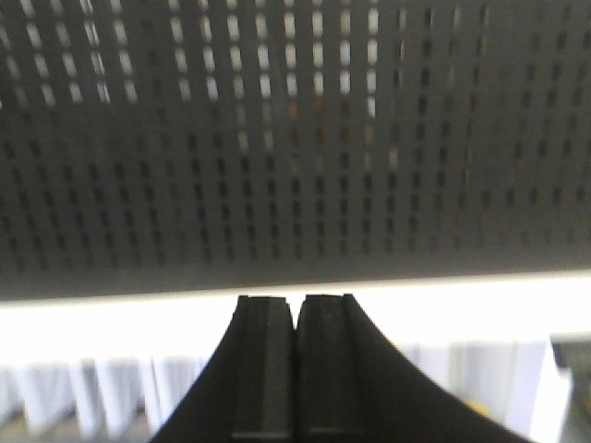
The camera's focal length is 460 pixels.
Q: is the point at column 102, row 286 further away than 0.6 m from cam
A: nope
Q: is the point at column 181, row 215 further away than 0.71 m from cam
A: nope
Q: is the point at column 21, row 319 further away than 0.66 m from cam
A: nope
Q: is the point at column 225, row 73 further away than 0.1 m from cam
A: yep
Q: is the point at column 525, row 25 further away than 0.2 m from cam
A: yep
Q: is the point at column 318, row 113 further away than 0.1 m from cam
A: yep
